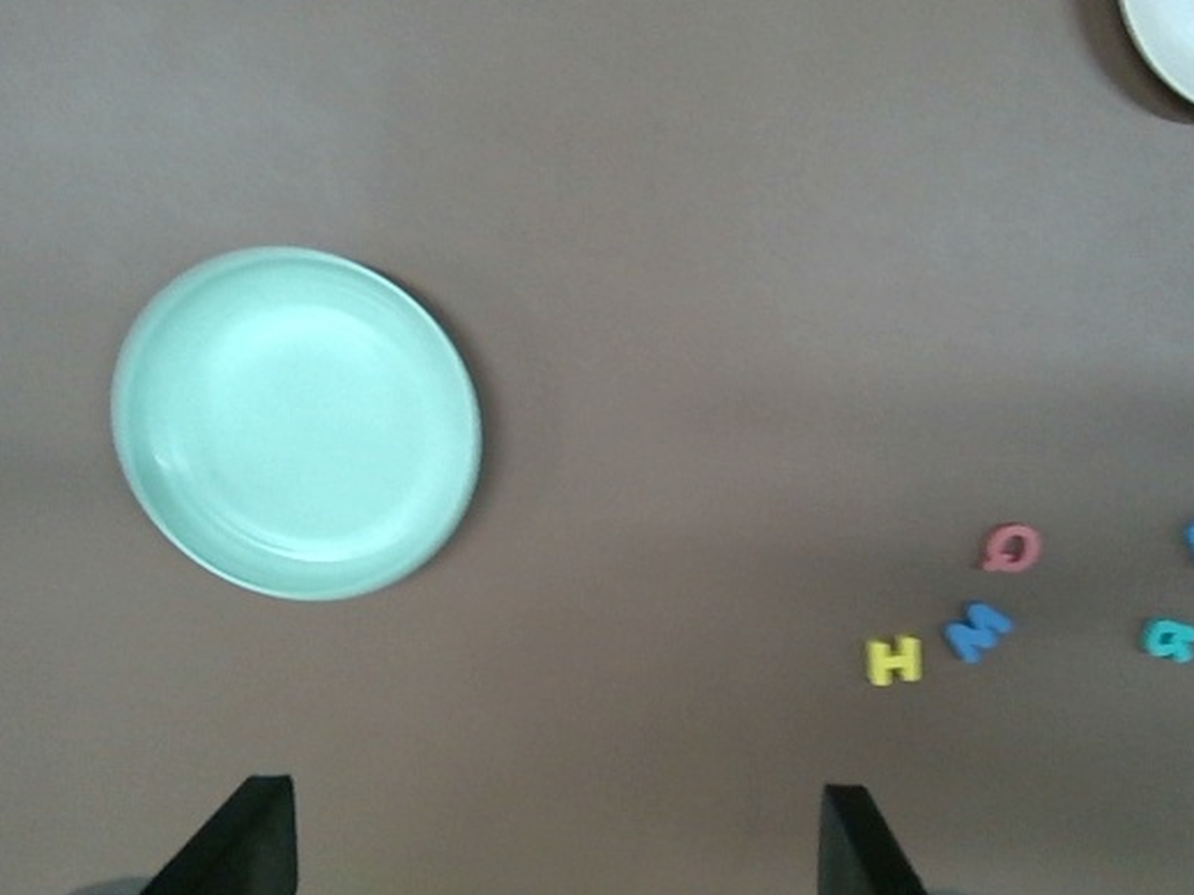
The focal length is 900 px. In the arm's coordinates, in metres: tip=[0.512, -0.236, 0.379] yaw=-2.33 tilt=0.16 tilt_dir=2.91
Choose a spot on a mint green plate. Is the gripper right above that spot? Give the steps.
Mint green plate: at (300, 424)
Going straight down, the gripper lands at: (547, 450)
Error right in the picture: about -0.144 m
Error up in the picture: about 0.021 m
Picture right, in the arm's axes = (cos(yaw), sin(yaw)) = (cos(-2.33), sin(-2.33)) = (-0.688, -0.725)
Picture up, in the arm's axes = (-sin(yaw), cos(yaw)) = (0.725, -0.688)
Move = error right * picture right + error up * picture up = -0.144 * (-0.688, -0.725) + 0.021 * (0.725, -0.688) = (0.114, 0.090) m
Goal = tip + move = (0.512, -0.236) + (0.114, 0.090) = (0.626, -0.146) m
Distance to move = sqrt(0.114^2 + 0.090^2) = 0.145 m
Lined up (within 0.02 m)? 0.145 >= 0.02, so no
